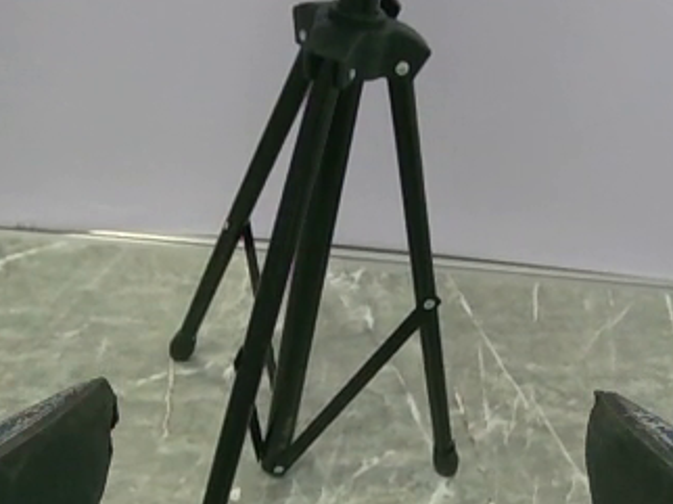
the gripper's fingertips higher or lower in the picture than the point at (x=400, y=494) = higher
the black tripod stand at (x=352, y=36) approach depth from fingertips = 24.2 centimeters
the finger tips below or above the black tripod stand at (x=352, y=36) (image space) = below
